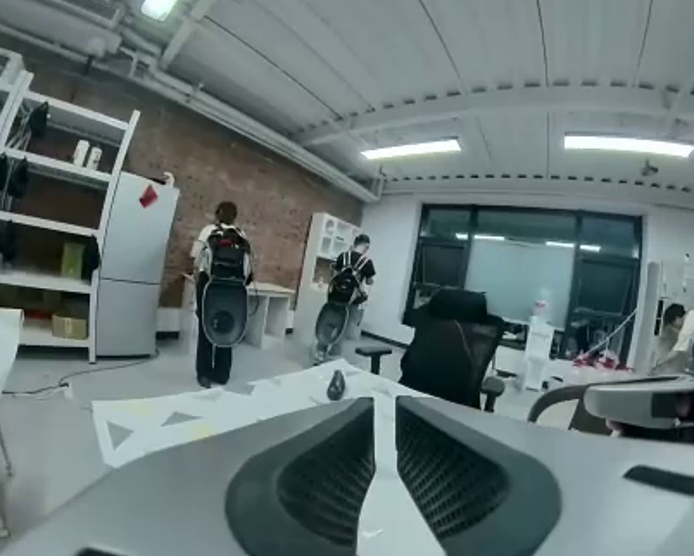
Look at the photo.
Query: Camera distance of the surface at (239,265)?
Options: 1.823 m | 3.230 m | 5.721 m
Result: 1.823 m
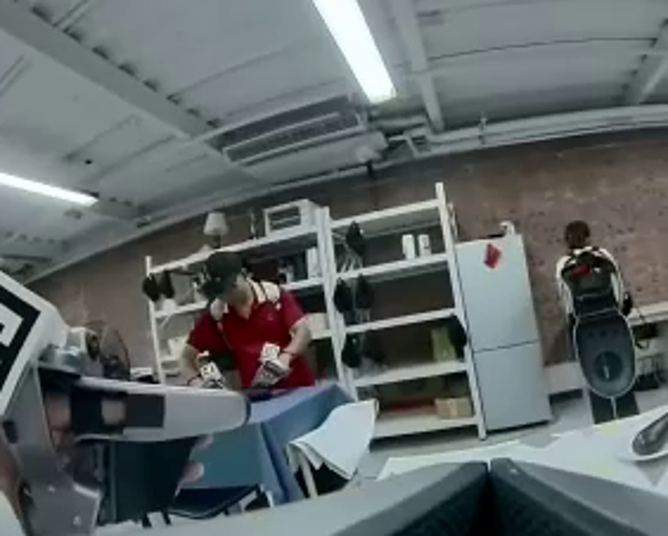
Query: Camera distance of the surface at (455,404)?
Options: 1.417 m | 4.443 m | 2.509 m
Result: 2.509 m
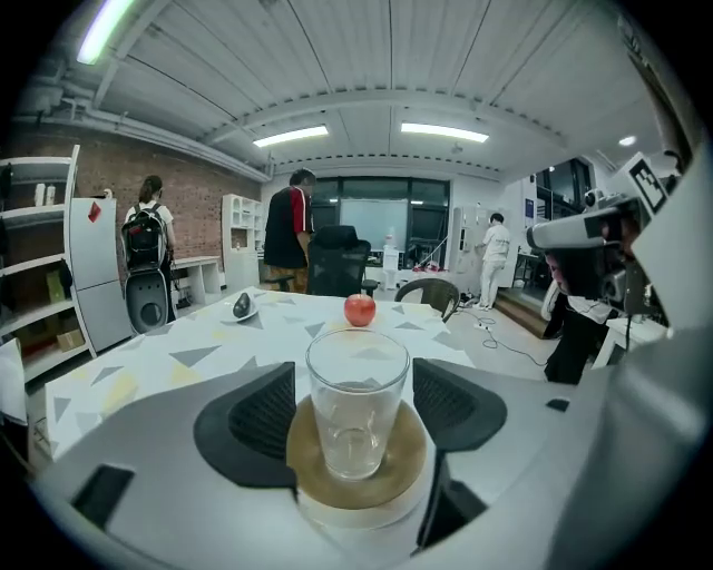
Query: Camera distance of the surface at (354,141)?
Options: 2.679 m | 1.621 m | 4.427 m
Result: 2.679 m
